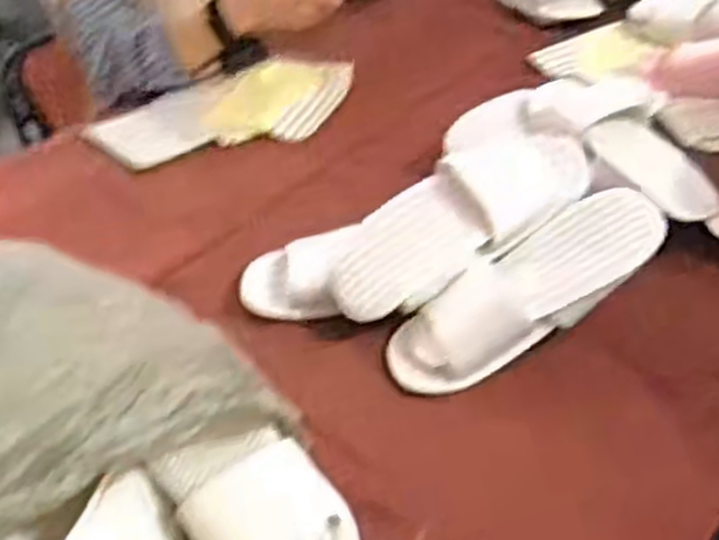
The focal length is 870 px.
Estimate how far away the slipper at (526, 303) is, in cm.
76.4
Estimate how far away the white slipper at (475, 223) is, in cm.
80.8
